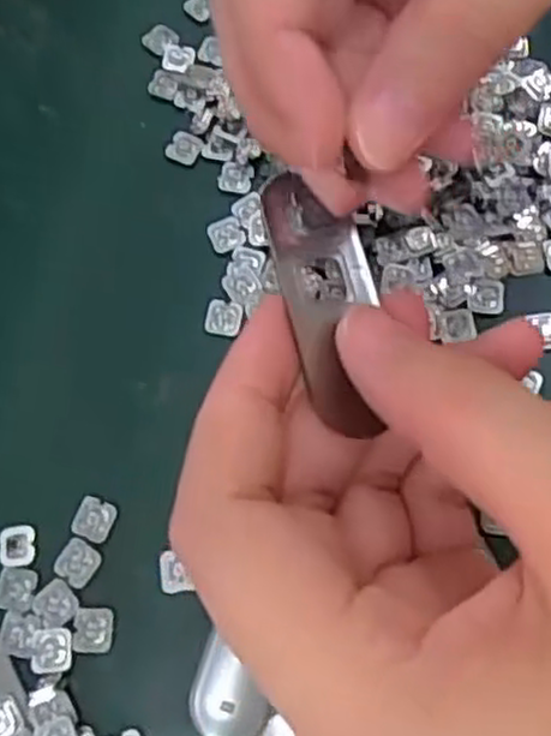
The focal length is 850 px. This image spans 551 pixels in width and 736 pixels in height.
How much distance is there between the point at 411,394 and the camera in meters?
0.14

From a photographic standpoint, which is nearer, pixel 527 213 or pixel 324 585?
pixel 324 585

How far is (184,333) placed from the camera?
24.8 cm

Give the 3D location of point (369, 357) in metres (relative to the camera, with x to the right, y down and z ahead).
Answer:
(0.016, -0.002, 0.147)

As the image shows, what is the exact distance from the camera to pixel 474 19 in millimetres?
131

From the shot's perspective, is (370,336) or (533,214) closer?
(370,336)

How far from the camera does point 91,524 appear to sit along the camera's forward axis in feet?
0.77

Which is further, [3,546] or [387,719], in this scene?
[3,546]

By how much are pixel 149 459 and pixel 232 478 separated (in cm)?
11.1

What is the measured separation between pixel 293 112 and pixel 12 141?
160 mm

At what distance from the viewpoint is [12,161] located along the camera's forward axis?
0.27 metres

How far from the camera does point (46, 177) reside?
0.865ft

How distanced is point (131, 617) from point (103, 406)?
2.18 inches

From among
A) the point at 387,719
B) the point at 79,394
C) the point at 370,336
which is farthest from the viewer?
the point at 79,394

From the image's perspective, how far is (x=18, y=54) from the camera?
0.28 m

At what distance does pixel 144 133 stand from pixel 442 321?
11.0cm

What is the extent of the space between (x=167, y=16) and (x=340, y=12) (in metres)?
0.13

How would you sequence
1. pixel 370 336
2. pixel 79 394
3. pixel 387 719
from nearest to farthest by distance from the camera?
1. pixel 387 719
2. pixel 370 336
3. pixel 79 394

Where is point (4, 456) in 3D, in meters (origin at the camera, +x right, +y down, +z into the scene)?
(-0.075, 0.023, 0.242)

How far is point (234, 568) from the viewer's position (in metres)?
0.13

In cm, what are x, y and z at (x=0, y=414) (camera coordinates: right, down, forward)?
(-7.7, 1.2, 24.6)

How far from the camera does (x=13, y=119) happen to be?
0.884ft
